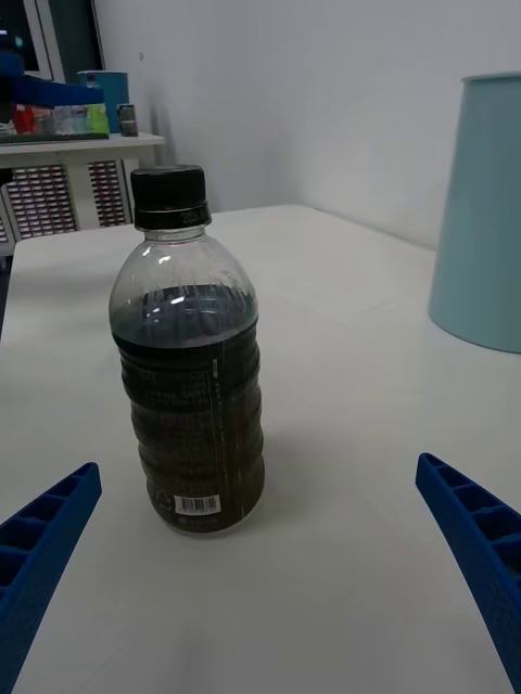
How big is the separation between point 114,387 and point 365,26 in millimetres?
695

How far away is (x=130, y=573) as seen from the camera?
21.4cm

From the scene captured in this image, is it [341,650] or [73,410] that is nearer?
[341,650]

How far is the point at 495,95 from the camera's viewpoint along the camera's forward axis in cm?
31.9

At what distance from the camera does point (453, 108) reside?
1.864 feet

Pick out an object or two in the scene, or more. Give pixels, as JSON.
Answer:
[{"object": "white drawer cabinet", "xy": [65, 191]}]

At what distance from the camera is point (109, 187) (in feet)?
9.46

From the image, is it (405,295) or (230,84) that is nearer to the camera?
(405,295)

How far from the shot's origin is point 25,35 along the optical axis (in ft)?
8.57

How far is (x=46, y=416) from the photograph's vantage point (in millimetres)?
327

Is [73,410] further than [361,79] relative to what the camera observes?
No

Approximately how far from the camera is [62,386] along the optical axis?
0.36 metres

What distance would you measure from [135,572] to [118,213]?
3.11 m

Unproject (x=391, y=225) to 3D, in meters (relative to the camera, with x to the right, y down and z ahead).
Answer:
(0.234, -0.218, 0.738)

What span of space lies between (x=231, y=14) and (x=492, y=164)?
1.03 m

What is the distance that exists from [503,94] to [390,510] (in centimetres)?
31.0

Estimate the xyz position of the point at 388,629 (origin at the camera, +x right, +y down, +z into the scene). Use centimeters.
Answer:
(5.8, 12.4, 18.7)

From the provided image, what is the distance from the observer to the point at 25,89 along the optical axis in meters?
0.42
